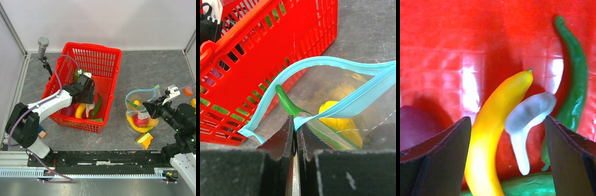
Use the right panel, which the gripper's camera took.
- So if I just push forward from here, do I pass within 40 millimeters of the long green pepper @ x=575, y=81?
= No
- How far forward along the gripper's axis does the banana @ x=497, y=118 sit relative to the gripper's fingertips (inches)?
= 0.4
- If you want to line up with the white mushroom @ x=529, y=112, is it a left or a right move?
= right
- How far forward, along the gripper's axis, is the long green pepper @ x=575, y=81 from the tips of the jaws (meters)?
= 0.051
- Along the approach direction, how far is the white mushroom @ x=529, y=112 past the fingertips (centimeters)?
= 1.3
